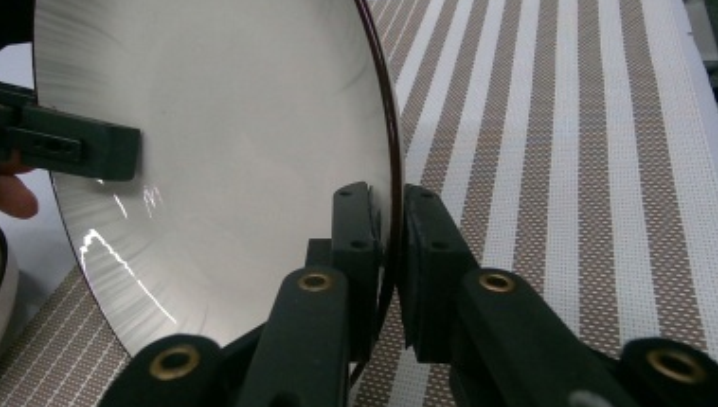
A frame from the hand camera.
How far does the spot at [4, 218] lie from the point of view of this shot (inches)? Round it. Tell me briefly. Around 11 in.
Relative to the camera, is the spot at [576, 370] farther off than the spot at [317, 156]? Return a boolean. False
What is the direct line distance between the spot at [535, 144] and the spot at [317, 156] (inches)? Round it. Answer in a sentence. The distance is about 5 in.
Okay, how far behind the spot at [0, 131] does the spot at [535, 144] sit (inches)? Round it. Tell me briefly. 2 in more distance.
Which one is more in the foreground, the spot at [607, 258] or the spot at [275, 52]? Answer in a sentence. It looks like the spot at [275, 52] is nearer.
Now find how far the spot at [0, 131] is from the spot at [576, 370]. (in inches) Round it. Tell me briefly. Looks like 7 in.
